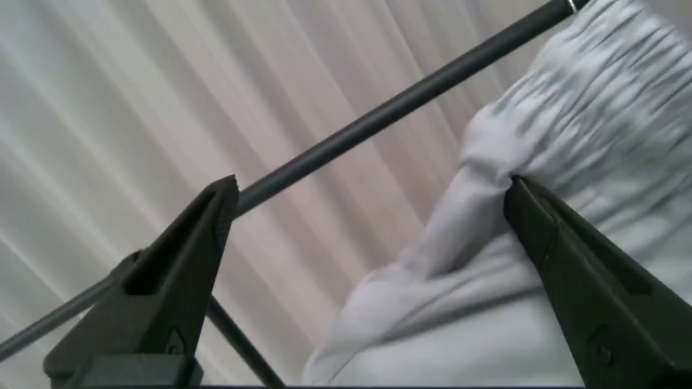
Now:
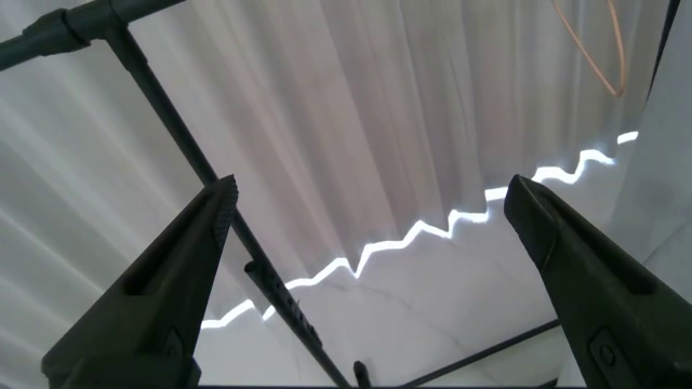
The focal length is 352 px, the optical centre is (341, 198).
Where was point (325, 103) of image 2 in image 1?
[401, 235]
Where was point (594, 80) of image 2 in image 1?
out of view
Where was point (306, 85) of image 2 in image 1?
[379, 222]
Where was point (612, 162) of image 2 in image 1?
out of view
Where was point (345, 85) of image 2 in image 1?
[418, 216]
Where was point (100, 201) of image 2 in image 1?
[206, 351]
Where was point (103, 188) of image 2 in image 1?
[208, 339]
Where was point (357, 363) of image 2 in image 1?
out of view
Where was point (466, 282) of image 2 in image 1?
out of view
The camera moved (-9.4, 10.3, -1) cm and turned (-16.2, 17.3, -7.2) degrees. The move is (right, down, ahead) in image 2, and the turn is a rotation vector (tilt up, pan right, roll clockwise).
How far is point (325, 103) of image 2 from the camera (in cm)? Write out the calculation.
Same point in image 1: (401, 235)
Lens distortion: small
Corrected for the turn = (401, 235) rotated by (16.2, -17.3, 7.2) degrees = (295, 135)
Shift in y = 135 - 103 = 32 px
Pixels from centre = 135 - 198 = -63 px
Depth = (focal length * move down - pixels from centre * move ahead) / shift = (352 * 10.3 - (-63) * (-1)) / 32 = (3625.6 - 63) / 32 = 3562.6 / 32 = 111.3 cm
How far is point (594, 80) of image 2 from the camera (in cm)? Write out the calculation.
Same point in image 1: out of view, so can't triangulate
Estimated depth ≈ 124.2 cm
